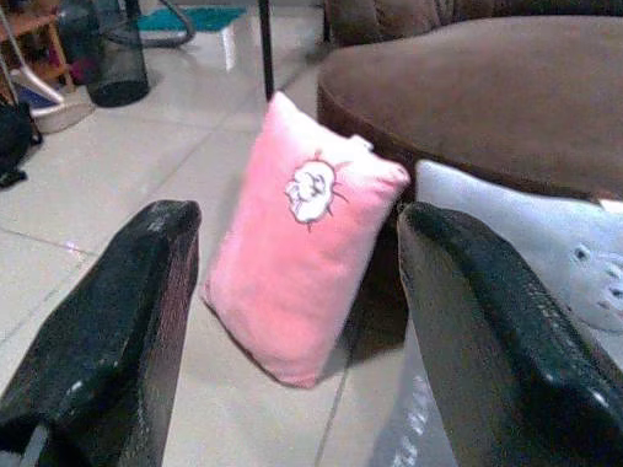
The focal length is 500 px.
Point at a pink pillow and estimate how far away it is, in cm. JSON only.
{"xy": [317, 197], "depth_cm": 62.0}
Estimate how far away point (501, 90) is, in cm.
58.4
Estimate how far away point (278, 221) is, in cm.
65.4
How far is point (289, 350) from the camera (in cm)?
67.9
